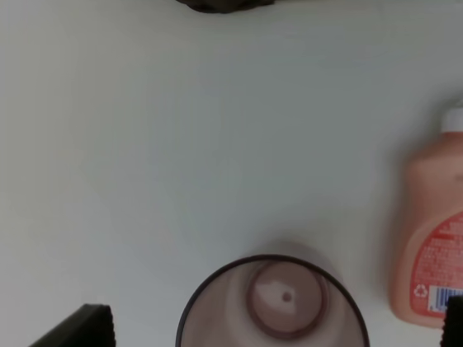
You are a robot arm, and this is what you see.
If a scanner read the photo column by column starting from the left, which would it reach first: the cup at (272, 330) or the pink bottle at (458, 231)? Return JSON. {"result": "the cup"}
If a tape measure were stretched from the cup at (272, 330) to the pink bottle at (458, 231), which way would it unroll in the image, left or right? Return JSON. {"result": "right"}
